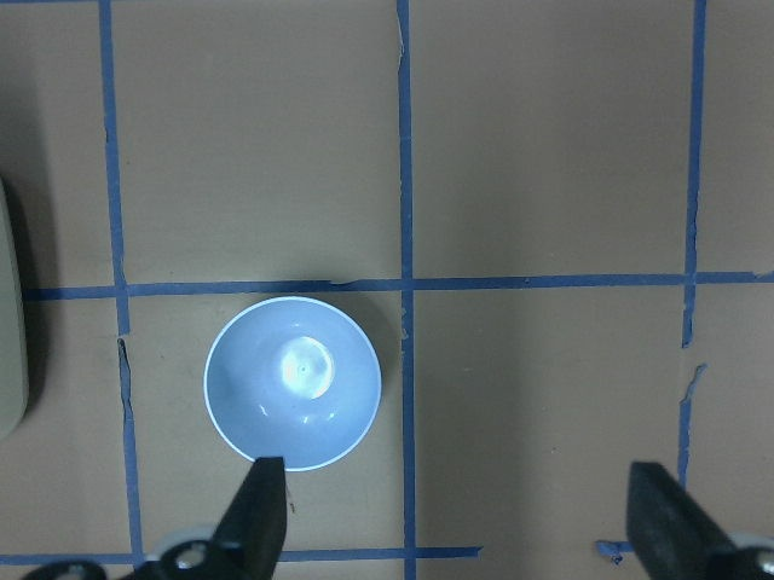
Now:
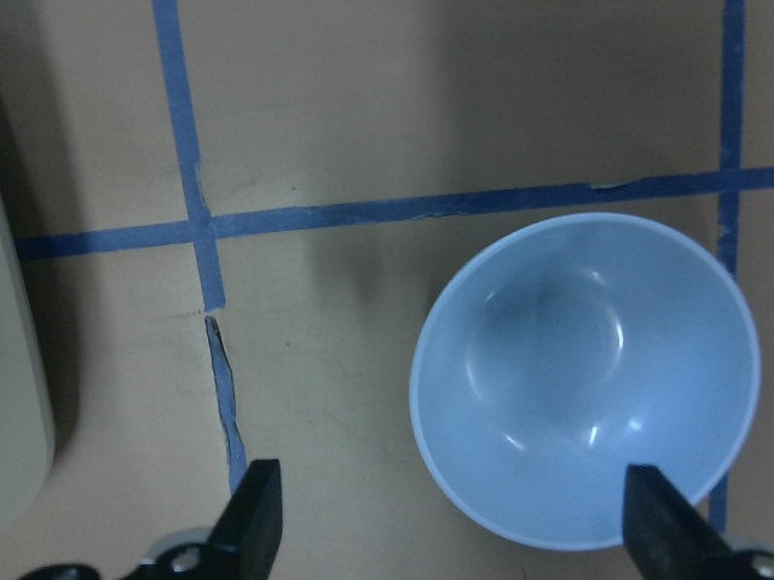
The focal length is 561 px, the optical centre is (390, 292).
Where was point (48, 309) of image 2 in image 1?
[34, 328]
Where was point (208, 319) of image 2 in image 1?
[119, 340]
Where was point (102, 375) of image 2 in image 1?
[58, 367]
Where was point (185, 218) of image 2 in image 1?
[113, 284]
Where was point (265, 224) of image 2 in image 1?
[155, 290]
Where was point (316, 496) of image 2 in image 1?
[172, 449]
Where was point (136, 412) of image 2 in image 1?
[74, 390]
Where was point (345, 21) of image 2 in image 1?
[203, 190]
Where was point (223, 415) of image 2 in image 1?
[123, 395]
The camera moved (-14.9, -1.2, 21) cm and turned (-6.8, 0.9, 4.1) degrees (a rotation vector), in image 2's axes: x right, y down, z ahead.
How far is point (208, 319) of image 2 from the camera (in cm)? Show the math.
Match in image 1: (119, 340)
Lens distortion: small
Without the rotation = (119, 340) rotated by (6.8, -0.9, -4.1) degrees = (111, 293)
Shift in x = 111 − 208 = -97 px
Pixels from centre = 111 − 390 = -279 px
Depth = (focal length × move right − pixels from centre × move ahead) ÷ shift = (561 × (-14.9) − (-279) × 21) ÷ (-97) = (-8358.9 − (-5859)) ÷ (-97) = -2499.9 ÷ (-97) = 25.8 cm
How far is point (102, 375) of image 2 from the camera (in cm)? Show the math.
Match in image 1: (58, 367)
Lens distortion: small
Without the rotation = (58, 367) rotated by (6.8, -0.9, -4.1) degrees = (54, 324)
Shift in y = 324 − 375 = -51 px
Pixels from centre = 324 − 292 = 32 px
Depth = (focal length × move down − pixels from centre × move ahead) ÷ shift = (561 × (-1.2) − 32 × 21) ÷ (-51) = (-673.2 − 672) ÷ (-51) = -1345.2 ÷ (-51) = 26.4 cm
